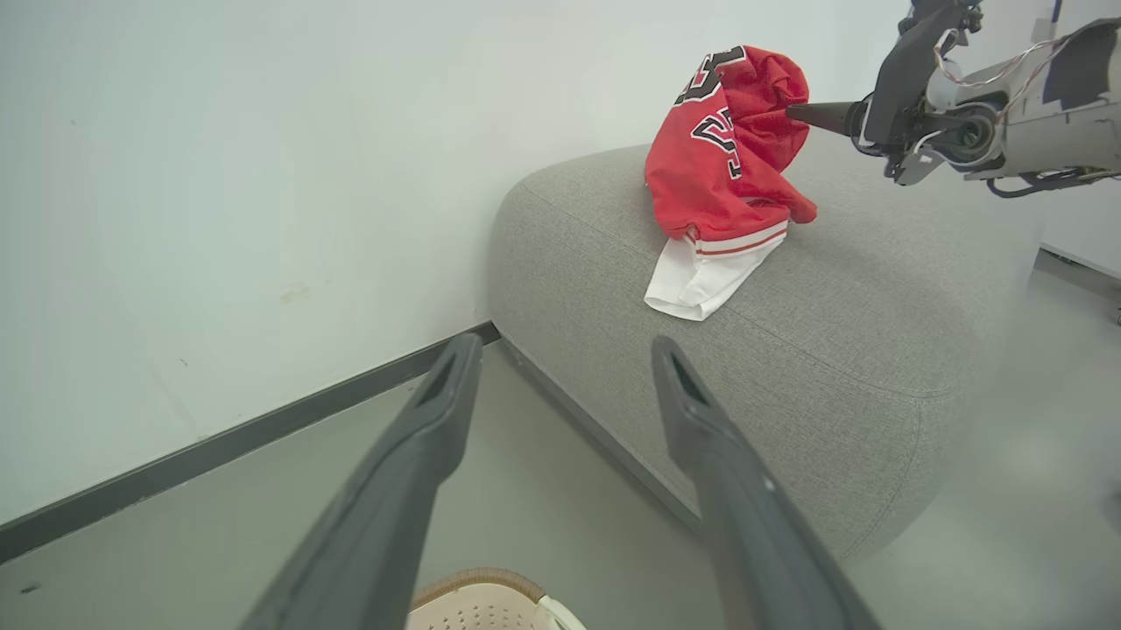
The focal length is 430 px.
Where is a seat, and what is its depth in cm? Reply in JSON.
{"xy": [875, 288], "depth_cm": 38.8}
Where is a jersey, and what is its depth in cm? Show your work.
Position in the image: (718, 157)
Opposite edges: (645, 182), (790, 183)
Span in the image = sqrt((790 - 645)^2 + (183 - 182)^2) = 145 px
Physical span ≈ 13.3 cm
Distance from the camera = focal length * physical span / span in the image = 430 * 13.3 / 145 = 39.4 cm
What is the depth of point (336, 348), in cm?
60.2
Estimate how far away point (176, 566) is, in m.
0.456
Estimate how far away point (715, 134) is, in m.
0.373
